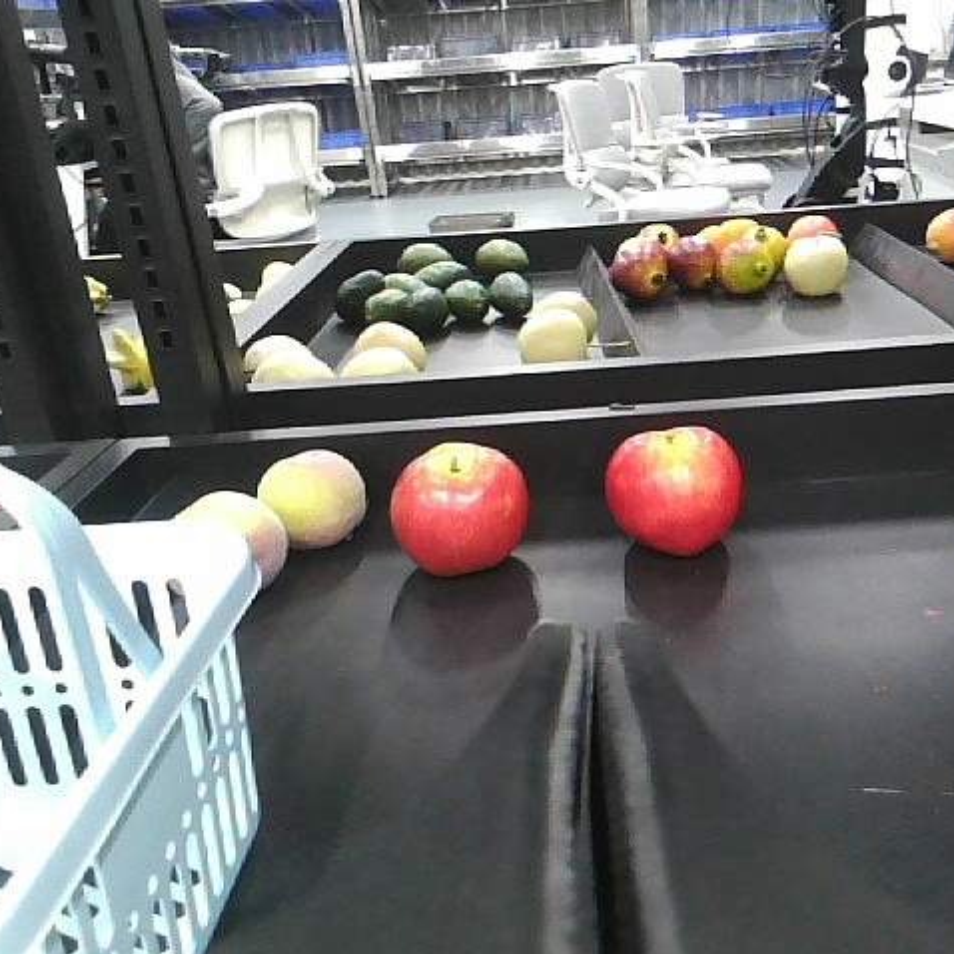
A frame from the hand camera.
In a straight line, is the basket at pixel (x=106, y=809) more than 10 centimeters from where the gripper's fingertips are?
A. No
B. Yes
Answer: B. Yes
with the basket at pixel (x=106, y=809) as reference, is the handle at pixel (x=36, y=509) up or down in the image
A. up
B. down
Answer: A. up
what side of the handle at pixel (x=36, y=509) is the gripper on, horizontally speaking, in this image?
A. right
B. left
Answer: A. right
